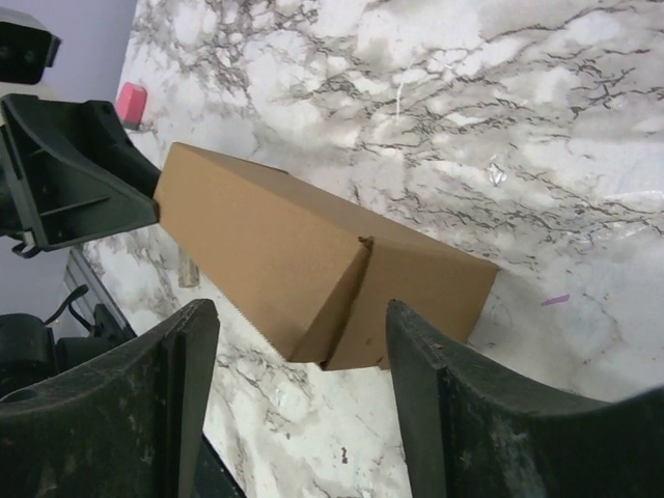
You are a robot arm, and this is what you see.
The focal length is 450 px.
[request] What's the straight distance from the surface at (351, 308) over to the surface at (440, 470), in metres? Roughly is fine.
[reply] About 0.08 metres.
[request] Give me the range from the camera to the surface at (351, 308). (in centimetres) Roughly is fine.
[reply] About 16 centimetres.
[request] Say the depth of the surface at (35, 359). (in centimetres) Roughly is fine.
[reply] About 44 centimetres.
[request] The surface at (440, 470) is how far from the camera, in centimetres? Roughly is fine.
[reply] About 8 centimetres.
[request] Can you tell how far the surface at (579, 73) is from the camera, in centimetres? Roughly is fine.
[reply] About 20 centimetres.
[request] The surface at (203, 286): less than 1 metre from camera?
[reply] Yes.
